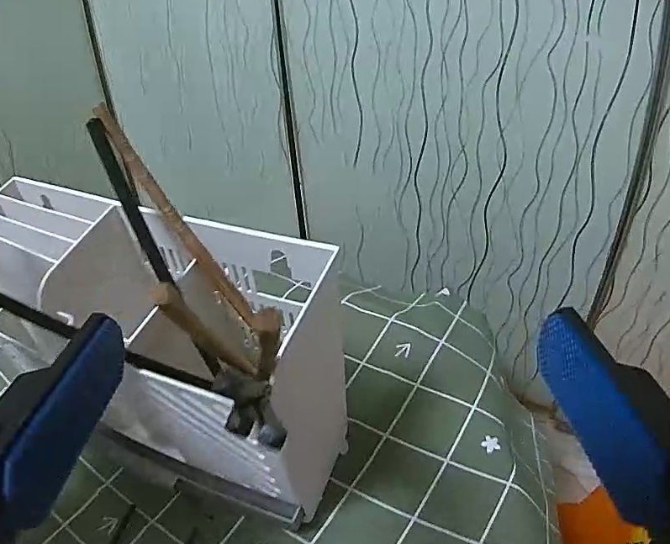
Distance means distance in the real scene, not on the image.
<question>Measure point (641, 18) to point (273, 45), straight line. Tell me briefly.</question>
<answer>44.7 cm</answer>
<question>how far behind point (454, 70), depth-wise, is point (297, 183)? Tell me briefly.</question>
<answer>Roughly 24.5 cm.</answer>
<question>the depth at point (400, 416)? Tell me briefly.</question>
<answer>I'd say 38.1 cm.</answer>
<question>What's the range from the camera to point (652, 284)? Tell me briefly.</question>
<answer>Roughly 51.6 cm from the viewpoint.</answer>
<question>What's the spatial distance between point (652, 284) and point (297, 183)? Tell me briefly.</question>
<answer>About 50.8 cm, straight-line.</answer>
<question>Compute the depth of point (641, 18) in camera coordinates. Tell me briefly.</question>
<answer>Maybe 36.6 cm.</answer>
<question>From where the camera stands, is point (347, 266) or point (273, 45) closer? Tell me briefly.</question>
<answer>Looks like point (273, 45).</answer>
<question>How far would I have to move to get from point (347, 266) to point (400, 416) in a straight line? Tell me briefly.</question>
<answer>Roughly 44.5 cm in a straight line.</answer>
